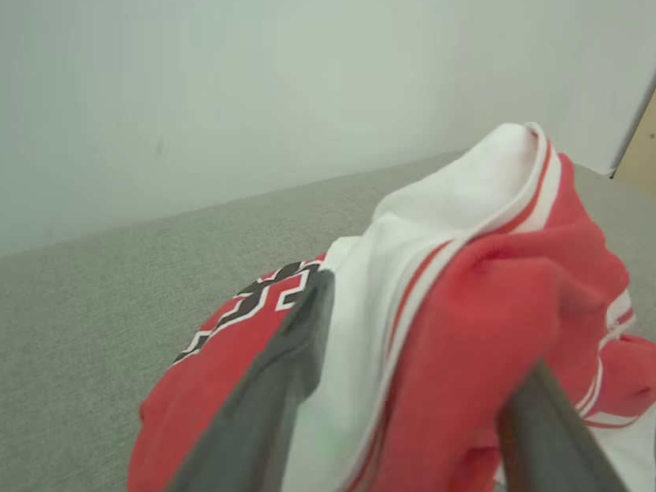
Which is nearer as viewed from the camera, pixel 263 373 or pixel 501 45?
pixel 263 373

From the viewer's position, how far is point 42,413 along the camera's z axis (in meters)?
0.181

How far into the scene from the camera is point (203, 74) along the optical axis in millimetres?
441

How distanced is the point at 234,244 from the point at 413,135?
1.421ft

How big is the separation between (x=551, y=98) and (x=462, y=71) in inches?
11.51

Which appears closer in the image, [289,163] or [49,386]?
[49,386]

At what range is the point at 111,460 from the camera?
0.536 feet

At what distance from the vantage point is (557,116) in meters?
0.797

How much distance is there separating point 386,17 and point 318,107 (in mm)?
148

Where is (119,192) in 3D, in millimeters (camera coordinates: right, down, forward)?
(-223, -57, 455)

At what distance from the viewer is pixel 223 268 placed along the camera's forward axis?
27.1cm

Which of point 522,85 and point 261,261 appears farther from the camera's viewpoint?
point 522,85

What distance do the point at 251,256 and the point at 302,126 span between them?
11.60 inches

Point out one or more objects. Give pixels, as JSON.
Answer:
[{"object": "garment", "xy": [518, 286]}]

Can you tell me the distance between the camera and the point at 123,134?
16.96 inches

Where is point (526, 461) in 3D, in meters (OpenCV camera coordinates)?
(0.034, 0.038, 0.059)

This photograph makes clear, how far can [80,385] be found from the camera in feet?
0.635

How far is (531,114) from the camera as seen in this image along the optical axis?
75.1 cm
